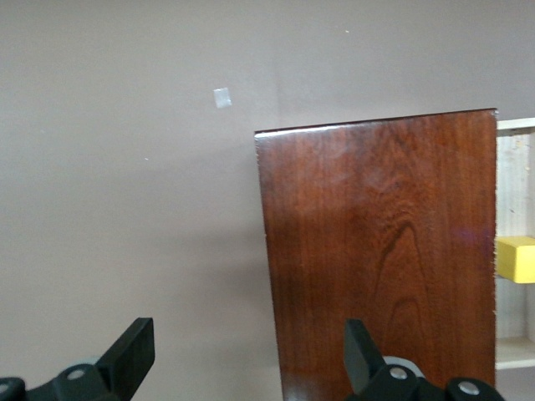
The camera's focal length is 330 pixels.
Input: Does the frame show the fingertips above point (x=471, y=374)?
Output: yes
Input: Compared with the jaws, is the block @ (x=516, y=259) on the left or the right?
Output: right
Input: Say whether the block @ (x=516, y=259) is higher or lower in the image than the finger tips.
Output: higher
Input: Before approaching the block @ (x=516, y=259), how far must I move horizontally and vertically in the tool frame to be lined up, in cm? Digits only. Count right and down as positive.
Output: [33.3, 3.3]
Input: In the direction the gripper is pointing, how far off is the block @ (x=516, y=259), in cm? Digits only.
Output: 25.6
